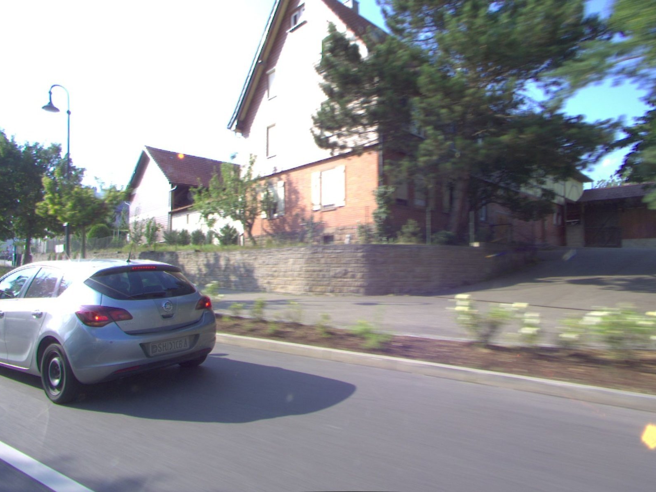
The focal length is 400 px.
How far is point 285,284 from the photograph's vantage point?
15.1 m

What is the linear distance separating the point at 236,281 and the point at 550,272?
12903 mm

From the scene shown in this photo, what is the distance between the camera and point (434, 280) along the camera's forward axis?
13.3 meters

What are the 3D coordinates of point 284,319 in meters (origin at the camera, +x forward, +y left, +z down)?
(8.80, 0.93, 1.54)

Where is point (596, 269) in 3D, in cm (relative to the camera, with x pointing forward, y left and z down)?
(1511, -1045, 90)

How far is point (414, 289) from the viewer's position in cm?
1323

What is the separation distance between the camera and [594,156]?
1128cm

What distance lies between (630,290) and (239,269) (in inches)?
553

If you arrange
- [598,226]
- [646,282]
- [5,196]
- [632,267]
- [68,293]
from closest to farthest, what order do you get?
1. [68,293]
2. [646,282]
3. [632,267]
4. [5,196]
5. [598,226]

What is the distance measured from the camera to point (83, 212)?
12392mm

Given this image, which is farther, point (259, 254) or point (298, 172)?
point (298, 172)

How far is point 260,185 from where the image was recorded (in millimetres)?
21301

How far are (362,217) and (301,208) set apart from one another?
4115 millimetres

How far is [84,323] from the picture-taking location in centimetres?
402

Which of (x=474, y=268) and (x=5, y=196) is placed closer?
(x=474, y=268)

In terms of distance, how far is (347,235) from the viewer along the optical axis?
1697cm

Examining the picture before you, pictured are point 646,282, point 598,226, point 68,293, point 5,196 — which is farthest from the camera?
point 598,226

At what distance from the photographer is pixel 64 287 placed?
452cm

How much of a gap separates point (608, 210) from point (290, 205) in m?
29.1

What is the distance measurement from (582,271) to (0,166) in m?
24.2

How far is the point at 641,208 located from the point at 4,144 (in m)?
46.0

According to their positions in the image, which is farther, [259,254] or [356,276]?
[259,254]

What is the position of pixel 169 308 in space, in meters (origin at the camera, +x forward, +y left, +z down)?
(4.42, 1.70, 0.65)
